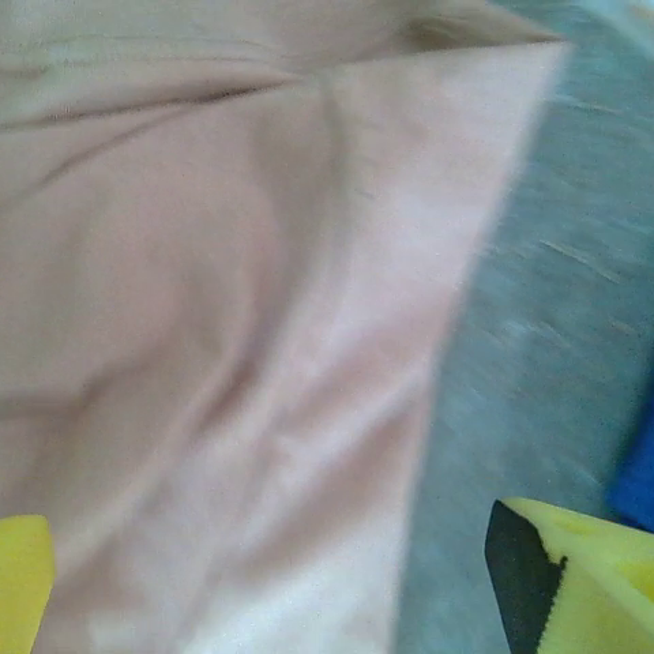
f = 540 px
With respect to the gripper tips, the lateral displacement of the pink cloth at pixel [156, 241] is 35 millimeters to the left.
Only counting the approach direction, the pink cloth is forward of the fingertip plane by 94 millimeters.
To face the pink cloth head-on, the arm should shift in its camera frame up.
